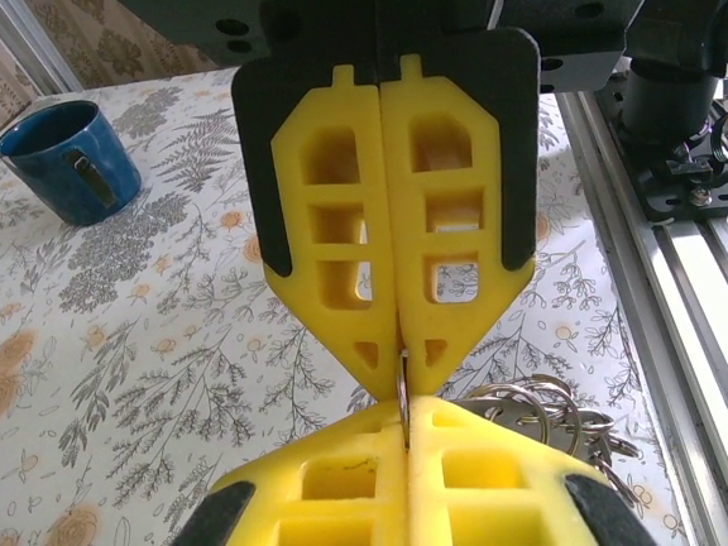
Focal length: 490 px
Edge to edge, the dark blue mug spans 8.4 centimeters.
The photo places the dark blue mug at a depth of 40.7 centimeters.
